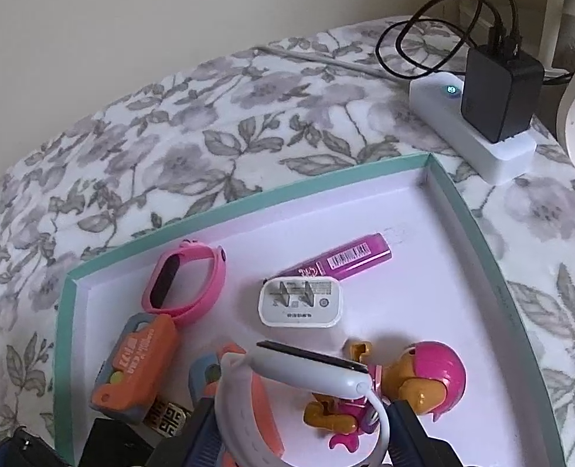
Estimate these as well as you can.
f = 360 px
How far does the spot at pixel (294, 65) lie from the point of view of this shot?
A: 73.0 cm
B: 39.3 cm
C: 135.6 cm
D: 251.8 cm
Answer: B
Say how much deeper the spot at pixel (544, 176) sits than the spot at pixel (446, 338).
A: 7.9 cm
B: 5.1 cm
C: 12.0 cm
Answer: B
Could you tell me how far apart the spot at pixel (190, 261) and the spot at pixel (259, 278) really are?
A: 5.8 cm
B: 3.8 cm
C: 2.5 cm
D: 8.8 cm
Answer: A
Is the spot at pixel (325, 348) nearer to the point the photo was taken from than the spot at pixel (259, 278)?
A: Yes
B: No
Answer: A
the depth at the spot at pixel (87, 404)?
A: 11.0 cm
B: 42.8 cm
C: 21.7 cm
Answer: C
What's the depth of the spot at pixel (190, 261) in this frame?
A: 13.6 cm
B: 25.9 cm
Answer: B
